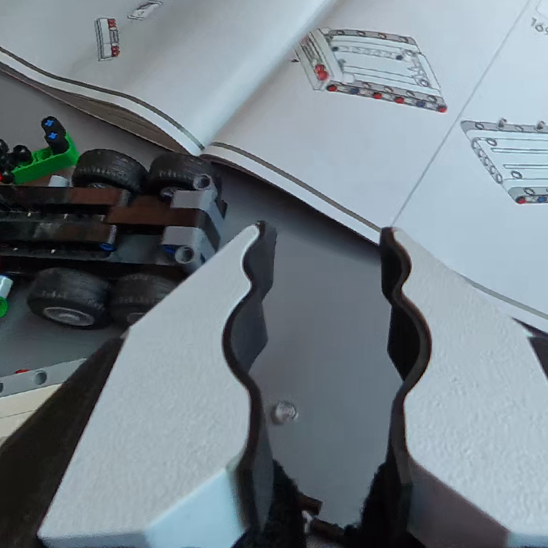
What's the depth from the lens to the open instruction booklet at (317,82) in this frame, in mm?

237 millimetres

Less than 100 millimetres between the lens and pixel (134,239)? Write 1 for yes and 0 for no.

0

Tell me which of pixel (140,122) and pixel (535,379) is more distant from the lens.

pixel (140,122)

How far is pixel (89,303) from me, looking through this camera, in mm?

198 millimetres

